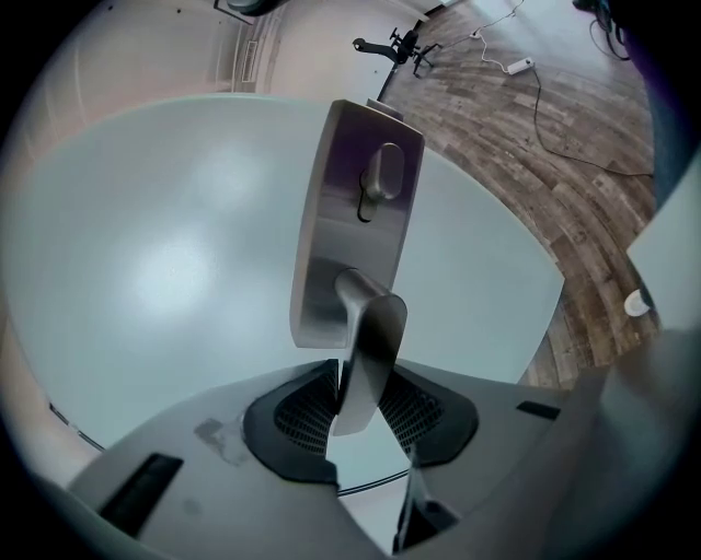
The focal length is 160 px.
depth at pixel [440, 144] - 126 centimeters
